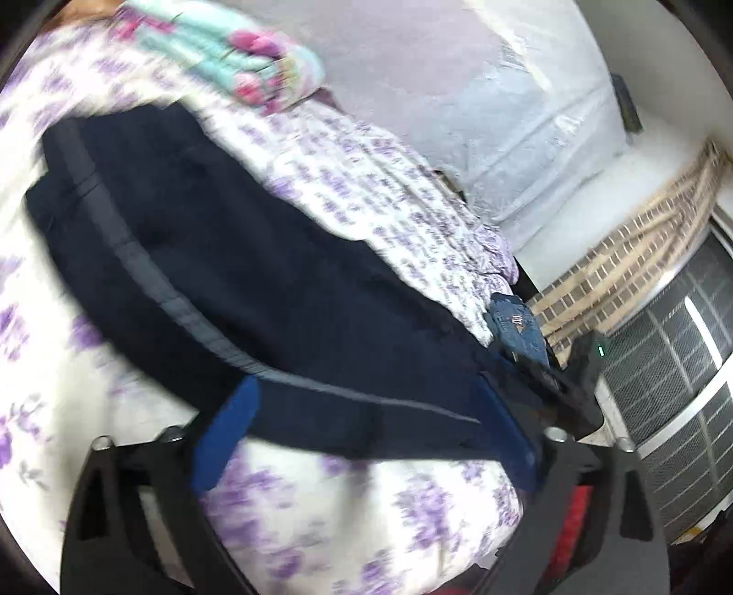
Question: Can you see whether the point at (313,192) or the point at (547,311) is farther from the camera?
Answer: the point at (547,311)

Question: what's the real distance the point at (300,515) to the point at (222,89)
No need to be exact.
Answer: 0.49 m

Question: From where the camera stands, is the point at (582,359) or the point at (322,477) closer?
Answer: the point at (322,477)

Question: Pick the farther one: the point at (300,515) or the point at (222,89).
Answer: the point at (222,89)

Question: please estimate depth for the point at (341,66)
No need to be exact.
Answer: 0.59 m

